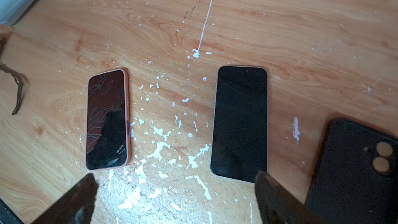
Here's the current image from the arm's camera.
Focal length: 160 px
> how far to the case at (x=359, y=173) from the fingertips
23.3 centimetres
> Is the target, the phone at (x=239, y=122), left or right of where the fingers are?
right
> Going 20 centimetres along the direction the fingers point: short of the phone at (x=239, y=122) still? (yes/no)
no
